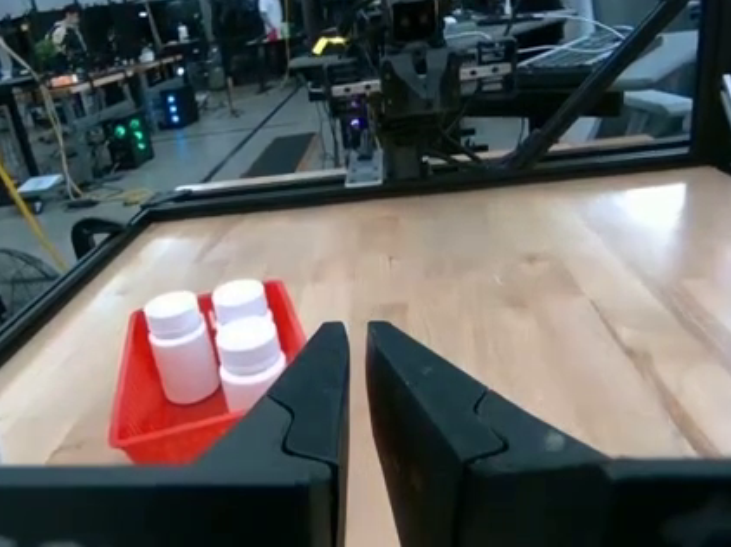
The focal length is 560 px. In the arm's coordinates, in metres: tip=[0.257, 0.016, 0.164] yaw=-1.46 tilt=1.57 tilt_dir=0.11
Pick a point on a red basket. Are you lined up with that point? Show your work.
Red basket: at (168, 442)
Going straight down, the gripper lands: below the image
Gap right in the image ≈ -0.093 m
Gap up in the image ≈ 0.128 m
Image right, in the arm's axes = (cos(yaw), sin(yaw)) = (cos(-1.46), sin(-1.46)) = (0.111, -0.994)
Image up, in the arm's axes = (-sin(yaw), cos(yaw)) = (0.994, 0.111)
Move = gap right × image right + gap up × image up = -0.093 × (0.111, -0.994) + 0.128 × (0.994, 0.111) = (0.117, 0.107) m
Target = tip + move = (0.257, 0.016) + (0.117, 0.107) = (0.374, 0.123) m
Length of the move = √(0.117² + 0.107²) = 0.159 m
Lined up (within 0.02 m)? 0.159 ≥ 0.02, so no
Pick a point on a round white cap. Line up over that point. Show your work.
Round white cap: at (174, 314)
Going straight down, the gripper lands: below the image
Gap right in the image ≈ -0.108 m
Gap up in the image ≈ 0.227 m
Image right, in the arm's axes = (cos(yaw), sin(yaw)) = (cos(-1.46), sin(-1.46)) = (0.111, -0.994)
Image up, in the arm's axes = (-sin(yaw), cos(yaw)) = (0.994, 0.111)
Move = gap right × image right + gap up × image up = -0.108 × (0.111, -0.994) + 0.227 × (0.994, 0.111) = (0.214, 0.133) m
Target = tip + move = (0.257, 0.016) + (0.214, 0.133) = (0.471, 0.149) m
Length of the move = √(0.214² + 0.133²) = 0.252 m
Lined up before moving (within 0.02 m)? 0.252 ≥ 0.02, so no
